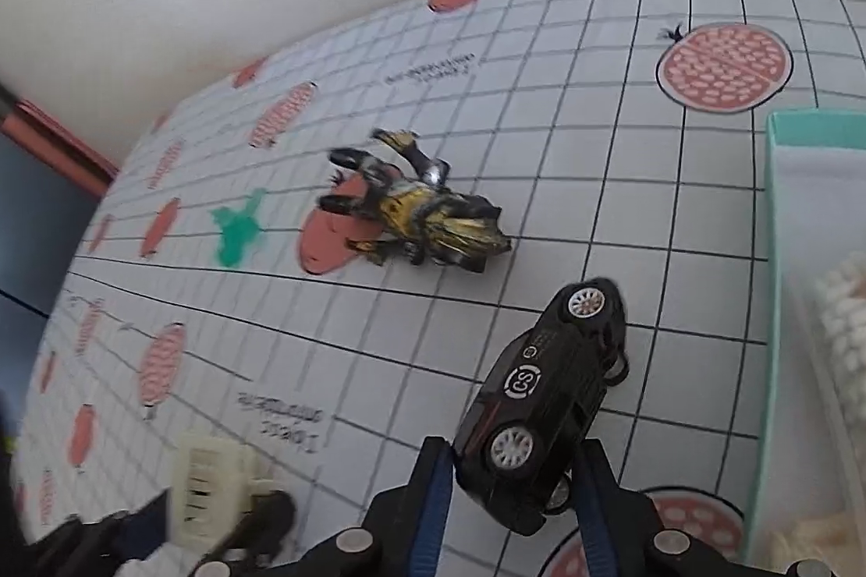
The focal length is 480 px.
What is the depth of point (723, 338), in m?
0.14
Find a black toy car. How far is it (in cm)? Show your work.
Pixel: (538, 400)
Opposite edges: (491, 514), (598, 278)
Size in the image = √((598 - 491)² + (514 - 278)²) = 259 px
True size ≈ 6.5 cm
Distance from the camera = focal length × true size / size in the image = 480 × 6.5 / 259 = 12.0 cm
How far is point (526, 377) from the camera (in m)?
0.11
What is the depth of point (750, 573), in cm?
6.9
